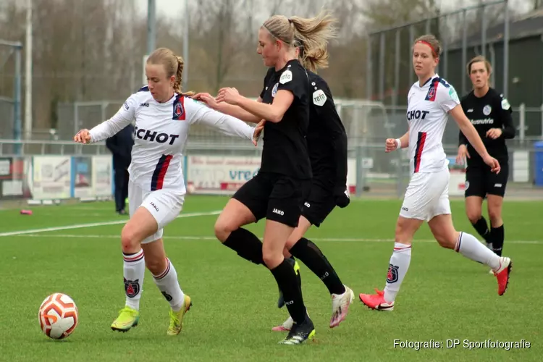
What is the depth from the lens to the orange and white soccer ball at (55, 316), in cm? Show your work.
Opposite edges: (58, 292), (58, 339)
Physical span across the line of sight ≈ 31.7 cm
Span in the image = 339 - 292 = 47 px
Focal length ≈ 1990 px
Distance from the camera = focal length × physical span / span in the image = 1990 × 31.7 / 47 = 1342.2 cm
